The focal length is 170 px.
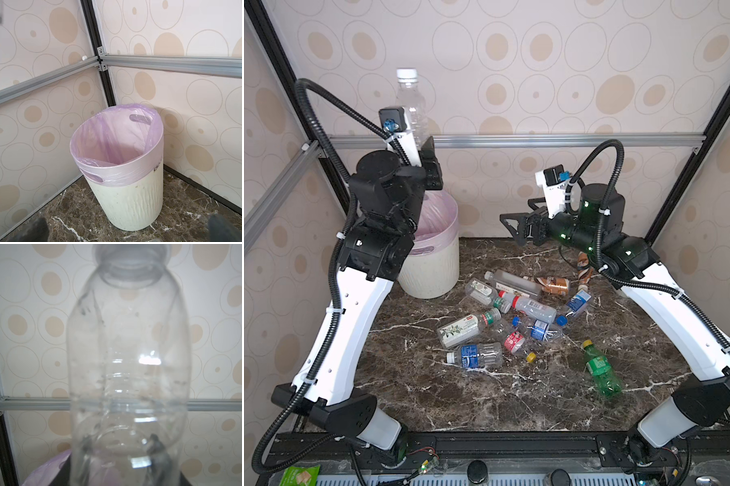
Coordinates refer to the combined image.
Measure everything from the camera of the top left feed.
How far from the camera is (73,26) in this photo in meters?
0.644

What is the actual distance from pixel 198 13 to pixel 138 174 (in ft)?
1.218

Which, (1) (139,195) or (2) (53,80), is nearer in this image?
(1) (139,195)

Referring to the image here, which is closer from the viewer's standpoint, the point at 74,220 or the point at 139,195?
the point at 139,195

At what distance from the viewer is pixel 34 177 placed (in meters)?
0.683

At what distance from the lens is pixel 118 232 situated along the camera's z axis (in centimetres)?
52.4

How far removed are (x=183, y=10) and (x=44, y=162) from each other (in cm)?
68.6

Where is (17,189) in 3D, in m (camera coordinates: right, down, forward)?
(-0.402, 0.253, 0.652)

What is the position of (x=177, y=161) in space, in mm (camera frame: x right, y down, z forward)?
(236, 159, 678)

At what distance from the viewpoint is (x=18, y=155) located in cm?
62.4

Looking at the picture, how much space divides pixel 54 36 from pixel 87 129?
339mm

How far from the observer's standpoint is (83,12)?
2.125 feet

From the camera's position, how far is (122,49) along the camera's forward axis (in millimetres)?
626

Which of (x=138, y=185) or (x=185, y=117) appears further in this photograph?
(x=185, y=117)

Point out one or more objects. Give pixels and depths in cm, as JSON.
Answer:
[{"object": "off-white ribbed bin", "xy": [132, 205], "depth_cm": 43.5}]

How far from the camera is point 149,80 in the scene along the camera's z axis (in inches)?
23.48

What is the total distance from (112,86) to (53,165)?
422 millimetres

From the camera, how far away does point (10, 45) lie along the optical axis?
21.07 inches
